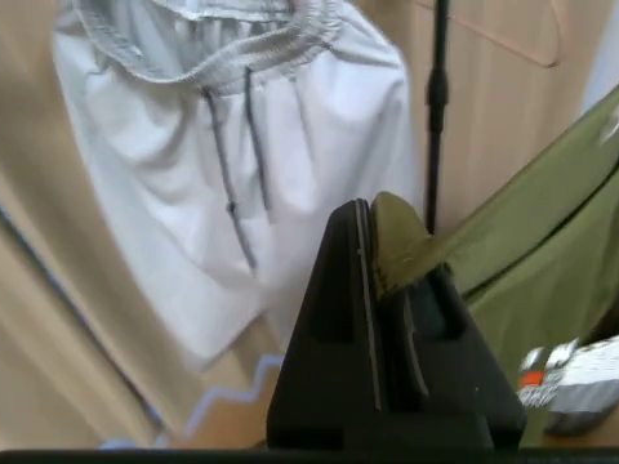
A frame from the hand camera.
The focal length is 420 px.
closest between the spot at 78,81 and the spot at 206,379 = the spot at 78,81
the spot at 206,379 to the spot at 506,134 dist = 0.99m
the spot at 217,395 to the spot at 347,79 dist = 0.99m
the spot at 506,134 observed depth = 1.07m
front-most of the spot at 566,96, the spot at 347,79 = the spot at 347,79
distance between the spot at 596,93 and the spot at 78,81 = 1.21m
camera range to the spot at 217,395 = 1.12m
